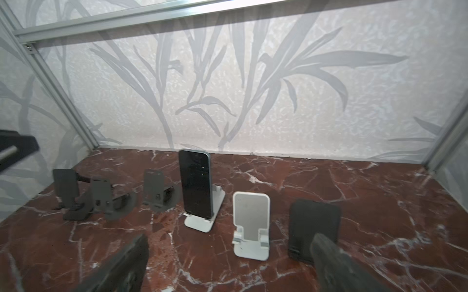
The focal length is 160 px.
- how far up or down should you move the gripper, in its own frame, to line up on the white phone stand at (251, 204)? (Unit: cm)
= 13.2 down
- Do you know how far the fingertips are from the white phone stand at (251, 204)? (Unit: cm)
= 21.3
